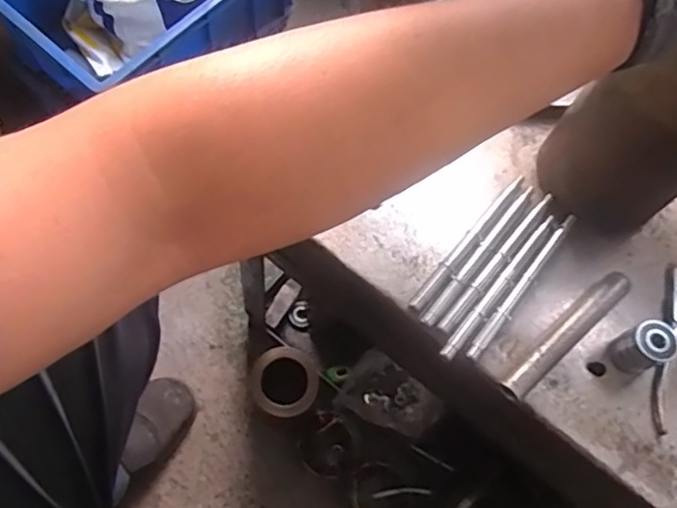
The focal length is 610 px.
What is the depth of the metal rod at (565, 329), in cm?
48.8
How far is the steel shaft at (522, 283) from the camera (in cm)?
51.0
